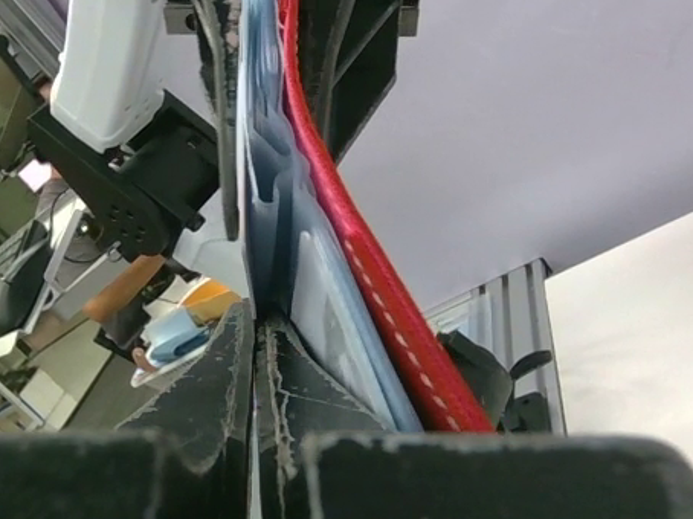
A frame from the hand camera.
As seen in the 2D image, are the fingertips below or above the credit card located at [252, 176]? below
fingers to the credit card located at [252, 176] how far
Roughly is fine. 0.03 m
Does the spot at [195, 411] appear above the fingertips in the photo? no
